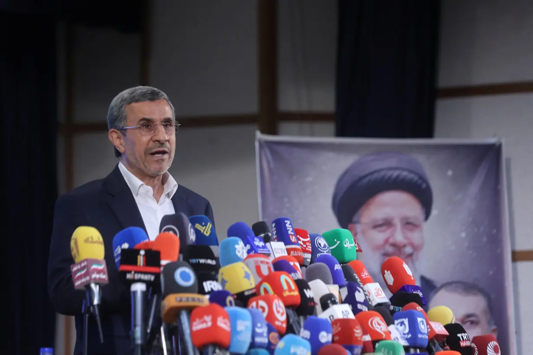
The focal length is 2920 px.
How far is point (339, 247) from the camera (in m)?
6.741
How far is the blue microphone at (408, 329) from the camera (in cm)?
648.1
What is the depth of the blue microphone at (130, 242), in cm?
635.4
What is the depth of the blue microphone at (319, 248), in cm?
672.2
